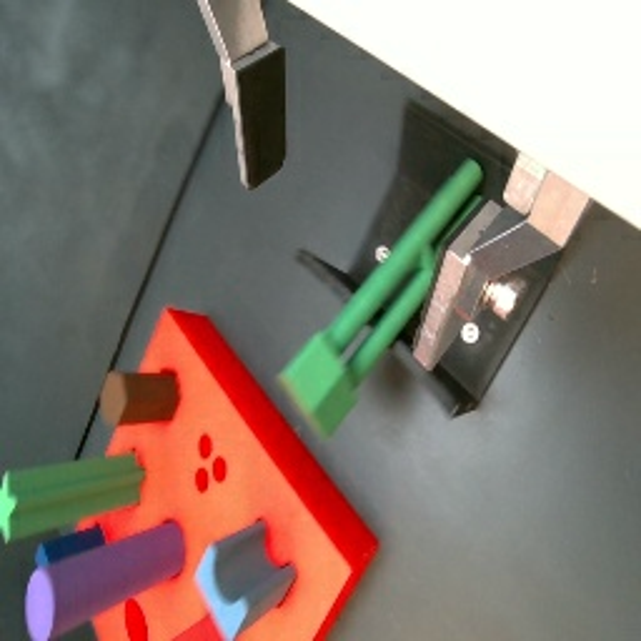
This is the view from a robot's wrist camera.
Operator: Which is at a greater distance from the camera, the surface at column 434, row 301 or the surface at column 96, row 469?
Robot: The surface at column 96, row 469.
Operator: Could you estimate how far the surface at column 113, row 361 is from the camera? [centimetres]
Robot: ~46.5cm.
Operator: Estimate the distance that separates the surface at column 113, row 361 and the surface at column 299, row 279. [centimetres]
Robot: ~26.5cm.
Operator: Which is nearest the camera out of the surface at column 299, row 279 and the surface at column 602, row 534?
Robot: The surface at column 602, row 534.
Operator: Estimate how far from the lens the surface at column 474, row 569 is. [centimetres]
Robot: ~25.3cm.
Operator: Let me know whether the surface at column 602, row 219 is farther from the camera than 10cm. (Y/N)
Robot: Y.
